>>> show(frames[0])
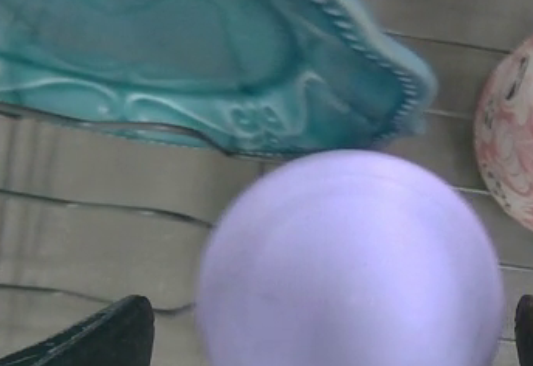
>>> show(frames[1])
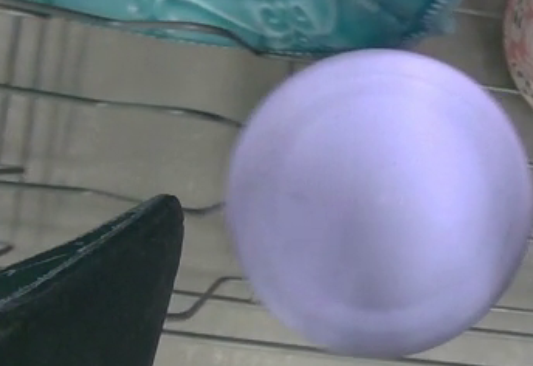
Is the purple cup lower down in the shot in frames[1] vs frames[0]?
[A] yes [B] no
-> [B]
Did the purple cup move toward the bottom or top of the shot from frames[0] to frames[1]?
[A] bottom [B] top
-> [B]
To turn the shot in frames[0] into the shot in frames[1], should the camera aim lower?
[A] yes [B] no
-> [A]
